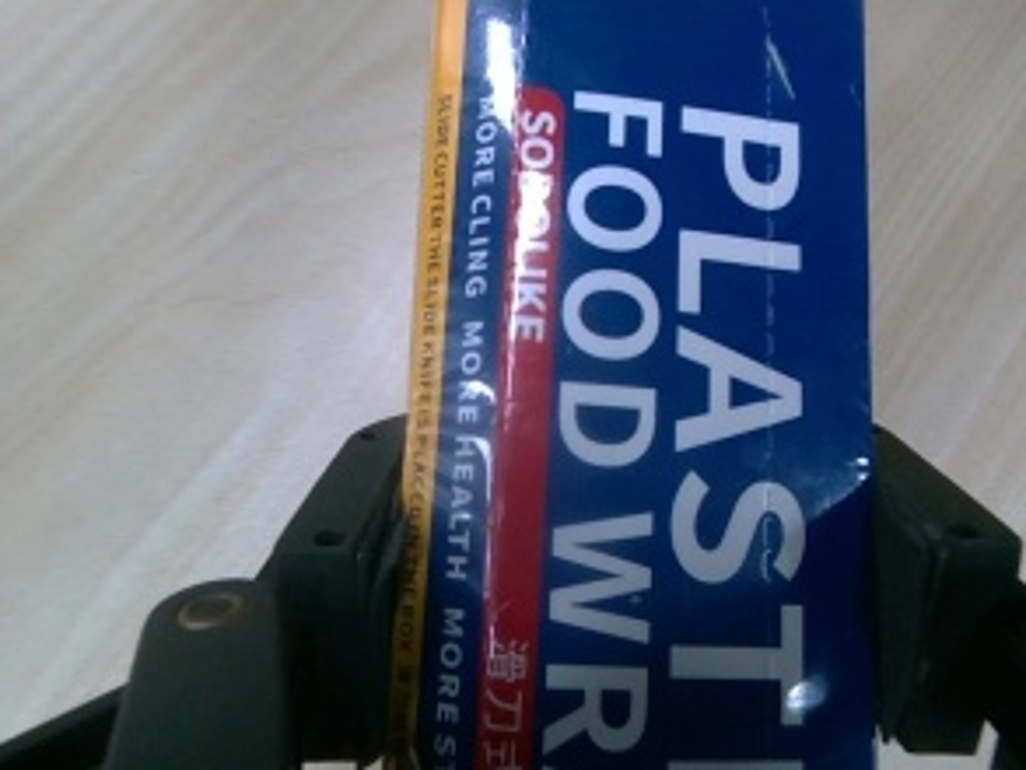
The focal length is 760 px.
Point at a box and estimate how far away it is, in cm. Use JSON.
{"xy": [635, 684], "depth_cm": 7.5}
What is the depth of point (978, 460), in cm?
16.4
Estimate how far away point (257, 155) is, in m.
0.154
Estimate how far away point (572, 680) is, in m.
0.074
